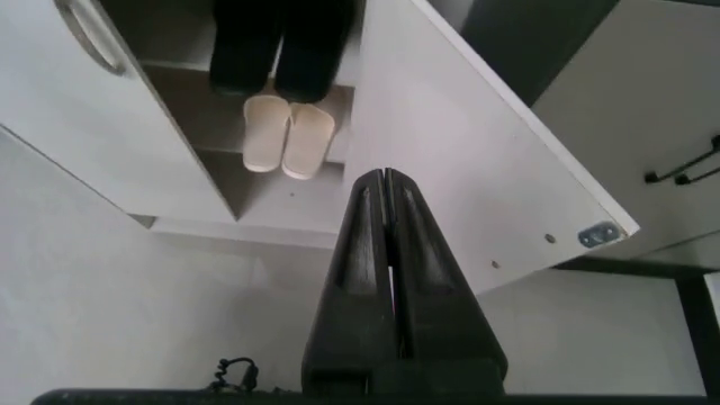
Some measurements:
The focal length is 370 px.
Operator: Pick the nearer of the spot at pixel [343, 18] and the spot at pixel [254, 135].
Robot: The spot at pixel [343, 18]
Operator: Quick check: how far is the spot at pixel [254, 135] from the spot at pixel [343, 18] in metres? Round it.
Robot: Roughly 0.28 meters
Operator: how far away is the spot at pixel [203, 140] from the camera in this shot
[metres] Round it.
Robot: Roughly 0.69 meters
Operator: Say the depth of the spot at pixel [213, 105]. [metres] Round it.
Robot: Roughly 0.72 meters
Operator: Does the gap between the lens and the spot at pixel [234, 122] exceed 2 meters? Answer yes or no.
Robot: No
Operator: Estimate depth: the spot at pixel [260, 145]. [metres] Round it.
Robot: Roughly 0.67 meters
